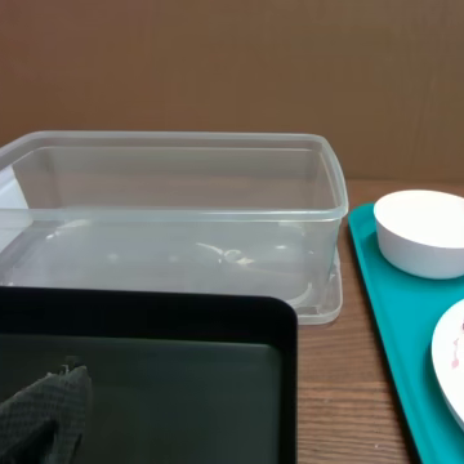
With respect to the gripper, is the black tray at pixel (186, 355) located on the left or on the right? Should be left.
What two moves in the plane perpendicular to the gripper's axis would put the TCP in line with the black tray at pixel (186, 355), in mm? Go 80 mm left and 148 mm down.
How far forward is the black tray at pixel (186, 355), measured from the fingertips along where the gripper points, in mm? Around 171 mm forward.
